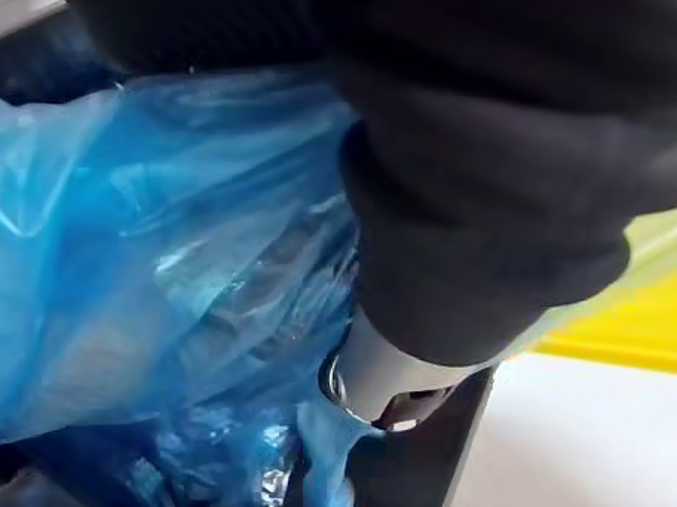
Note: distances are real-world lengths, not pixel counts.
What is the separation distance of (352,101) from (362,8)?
0.015 meters

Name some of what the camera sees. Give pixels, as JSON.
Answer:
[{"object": "bag", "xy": [98, 248]}]

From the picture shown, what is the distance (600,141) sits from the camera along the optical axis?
0.058 meters

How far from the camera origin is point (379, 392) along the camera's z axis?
4.57 inches

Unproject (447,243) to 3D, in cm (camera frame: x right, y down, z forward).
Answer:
(1.8, -0.2, 7.3)

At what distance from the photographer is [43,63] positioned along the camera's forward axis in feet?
0.428

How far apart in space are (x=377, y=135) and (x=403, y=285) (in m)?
0.030

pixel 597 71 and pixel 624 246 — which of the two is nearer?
pixel 597 71

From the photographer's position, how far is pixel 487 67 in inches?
2.13

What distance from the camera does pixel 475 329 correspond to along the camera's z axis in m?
0.090

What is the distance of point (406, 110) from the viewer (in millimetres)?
61

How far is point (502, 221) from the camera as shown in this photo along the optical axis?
0.067 meters

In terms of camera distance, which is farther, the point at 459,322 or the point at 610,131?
the point at 459,322

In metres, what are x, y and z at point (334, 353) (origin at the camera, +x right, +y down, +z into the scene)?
(-0.001, 0.028, 0.124)

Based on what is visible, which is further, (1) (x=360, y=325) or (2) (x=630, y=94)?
(1) (x=360, y=325)

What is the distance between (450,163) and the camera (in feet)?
0.205

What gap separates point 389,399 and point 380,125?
80 millimetres
